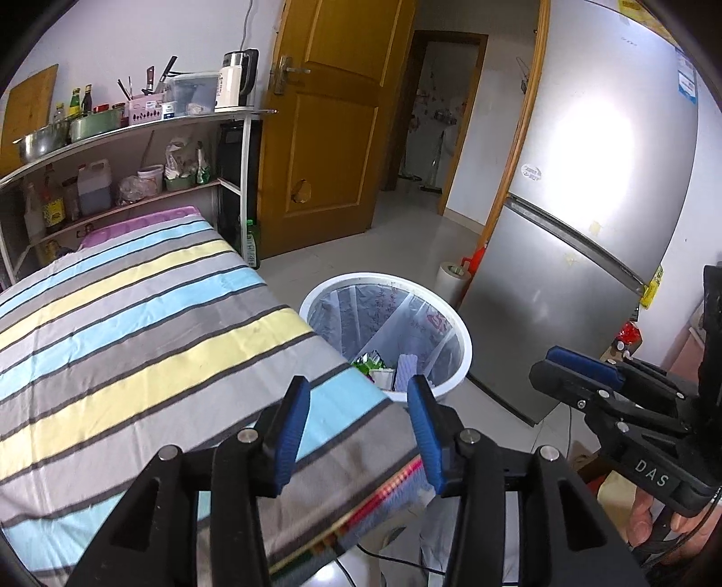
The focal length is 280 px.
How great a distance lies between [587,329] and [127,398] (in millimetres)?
910

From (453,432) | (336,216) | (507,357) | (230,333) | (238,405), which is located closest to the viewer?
(453,432)

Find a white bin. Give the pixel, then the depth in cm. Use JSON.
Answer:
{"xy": [361, 277], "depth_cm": 44.5}

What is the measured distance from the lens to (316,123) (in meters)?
1.044

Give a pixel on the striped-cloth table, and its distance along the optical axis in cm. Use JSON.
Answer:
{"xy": [136, 316], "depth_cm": 23.9}

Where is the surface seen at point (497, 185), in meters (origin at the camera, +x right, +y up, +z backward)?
(1.226, 1.086, -2.022)

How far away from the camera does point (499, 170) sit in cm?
194.7

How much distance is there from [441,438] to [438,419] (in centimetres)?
1.0

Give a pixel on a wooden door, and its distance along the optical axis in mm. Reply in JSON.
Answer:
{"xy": [334, 136], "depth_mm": 1160}

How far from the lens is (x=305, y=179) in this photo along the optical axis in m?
1.208

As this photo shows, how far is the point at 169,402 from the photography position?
0.180 meters

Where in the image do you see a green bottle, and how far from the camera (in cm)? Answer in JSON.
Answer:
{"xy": [253, 244], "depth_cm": 114.0}

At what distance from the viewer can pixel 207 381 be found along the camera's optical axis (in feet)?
0.675

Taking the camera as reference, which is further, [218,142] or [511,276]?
[218,142]

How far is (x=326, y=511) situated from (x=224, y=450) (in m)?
0.116

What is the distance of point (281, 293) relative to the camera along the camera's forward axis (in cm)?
113.4

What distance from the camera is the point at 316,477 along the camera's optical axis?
0.539 ft

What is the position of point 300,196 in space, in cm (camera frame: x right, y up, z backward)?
(-27.4, 54.9, -124.8)

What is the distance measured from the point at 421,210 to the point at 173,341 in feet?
8.488

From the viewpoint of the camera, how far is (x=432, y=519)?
0.245 meters

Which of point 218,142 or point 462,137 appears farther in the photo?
point 462,137

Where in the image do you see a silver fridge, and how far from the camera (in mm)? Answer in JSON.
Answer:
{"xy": [587, 226], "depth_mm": 483}

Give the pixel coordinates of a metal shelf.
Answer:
(136, 127)
